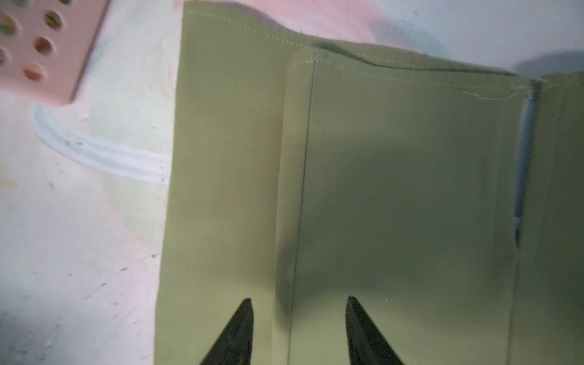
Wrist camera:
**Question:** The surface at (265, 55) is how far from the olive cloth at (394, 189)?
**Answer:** About 110 mm, straight-line.

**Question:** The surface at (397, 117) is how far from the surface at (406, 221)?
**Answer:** About 58 mm, straight-line.

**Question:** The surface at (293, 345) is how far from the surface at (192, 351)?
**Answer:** About 66 mm, straight-line.

